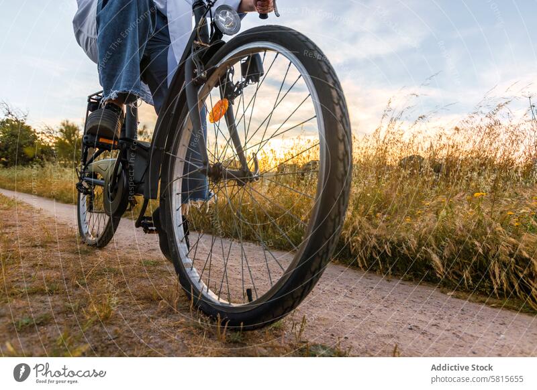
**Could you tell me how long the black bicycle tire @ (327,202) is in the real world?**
around 2.0 feet

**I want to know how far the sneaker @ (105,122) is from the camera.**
around 5.6 feet

